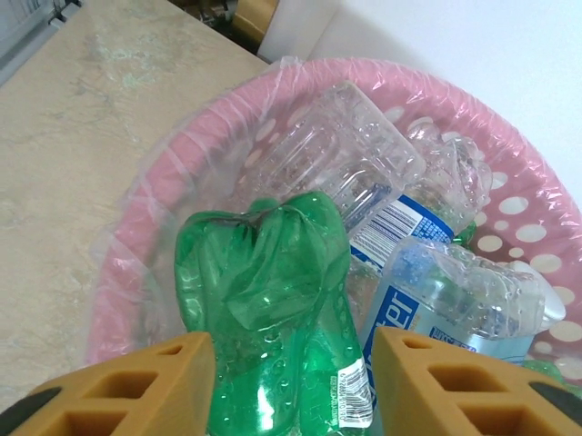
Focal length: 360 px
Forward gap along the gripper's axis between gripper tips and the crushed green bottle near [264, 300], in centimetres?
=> 1.5 centimetres.
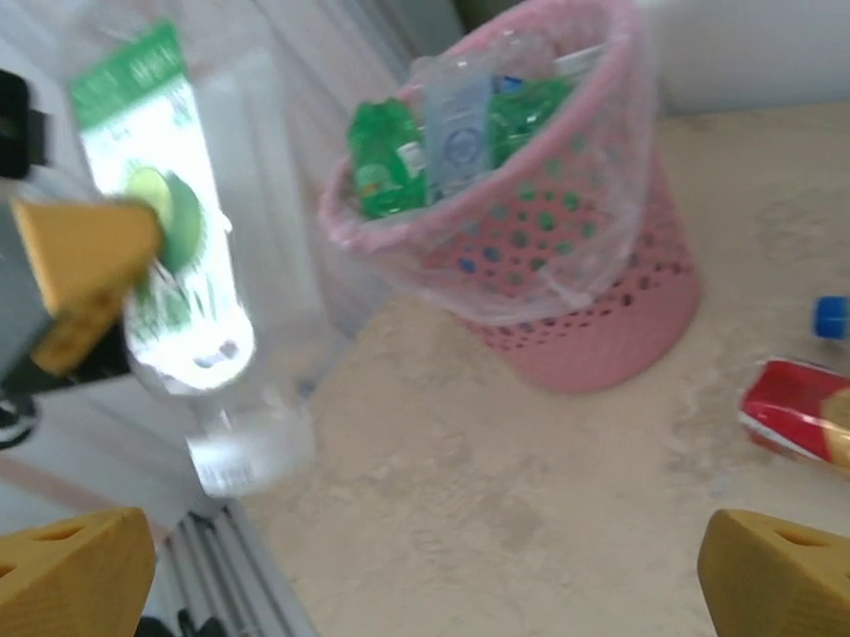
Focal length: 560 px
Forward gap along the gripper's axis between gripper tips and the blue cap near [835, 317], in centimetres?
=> 27.9 centimetres.
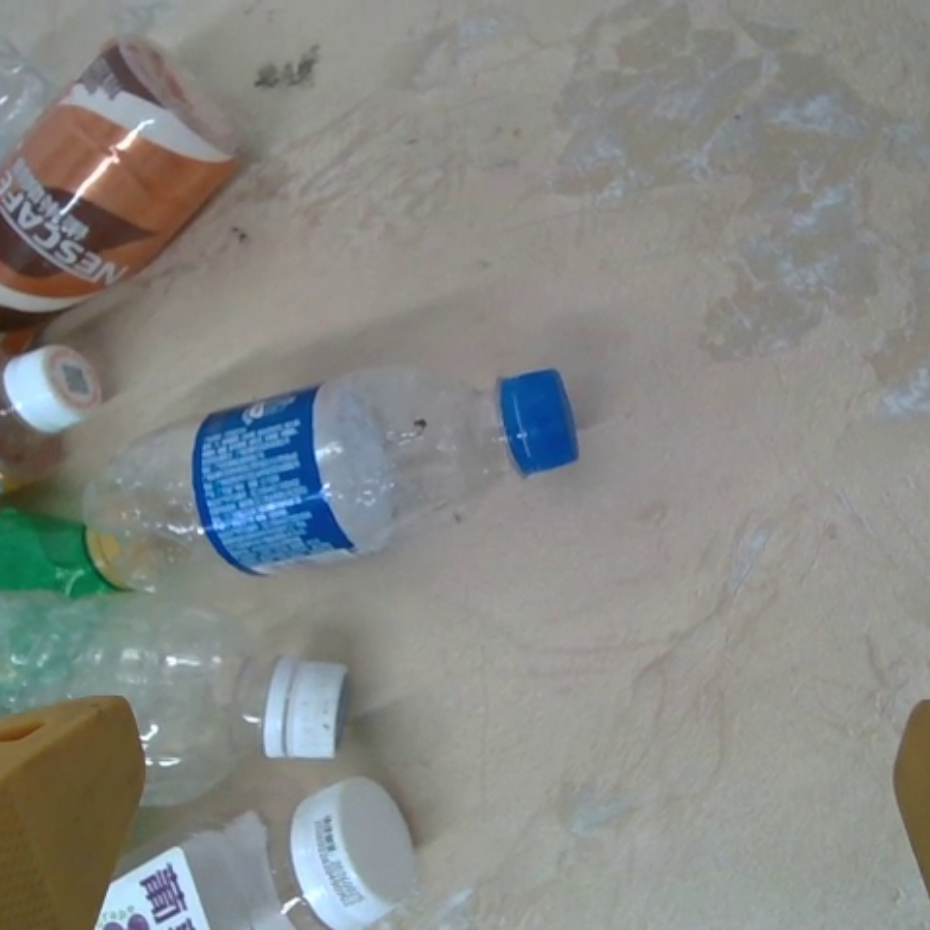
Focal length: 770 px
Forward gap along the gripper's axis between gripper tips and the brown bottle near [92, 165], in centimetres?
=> 21.6 centimetres.
